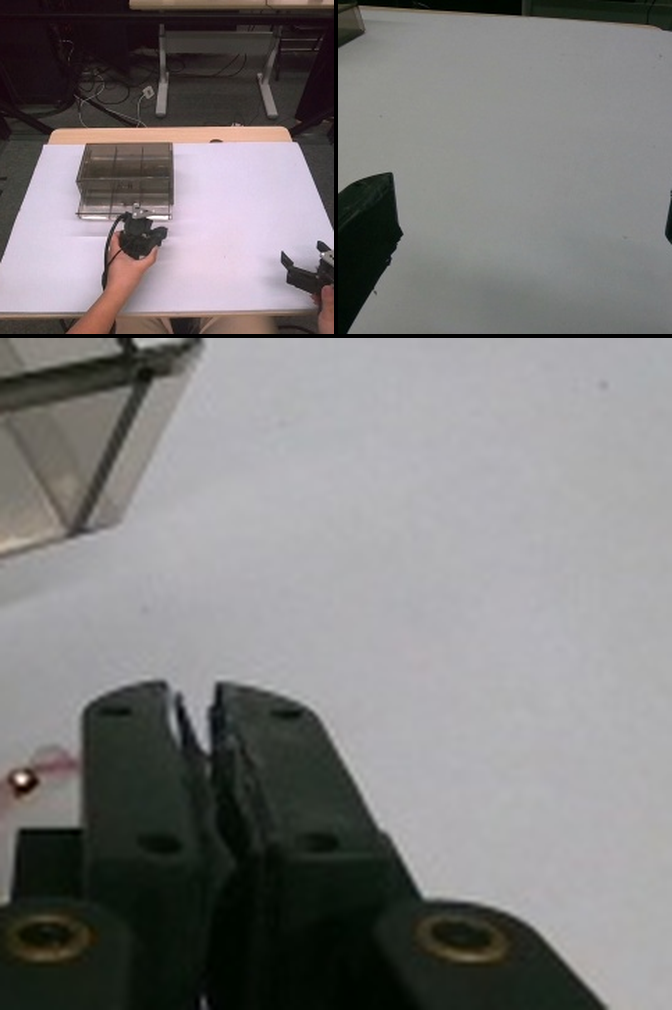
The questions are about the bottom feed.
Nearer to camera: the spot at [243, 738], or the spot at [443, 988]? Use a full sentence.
Of the two, the spot at [243, 738] and the spot at [443, 988], the one nearest the camera is the spot at [443, 988].
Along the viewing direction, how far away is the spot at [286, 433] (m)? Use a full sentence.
The distance between the camera and the spot at [286, 433] comes out to 0.193 meters.
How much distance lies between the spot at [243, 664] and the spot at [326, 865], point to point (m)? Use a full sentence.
The vector from the spot at [243, 664] to the spot at [326, 865] has a length of 0.085 meters.
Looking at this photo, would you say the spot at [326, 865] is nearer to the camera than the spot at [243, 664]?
Yep
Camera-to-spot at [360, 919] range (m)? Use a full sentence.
The spot at [360, 919] sits 0.082 meters from the camera.
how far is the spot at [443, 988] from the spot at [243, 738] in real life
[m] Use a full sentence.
The spot at [443, 988] lies at a distance from the spot at [243, 738] of about 0.034 meters.
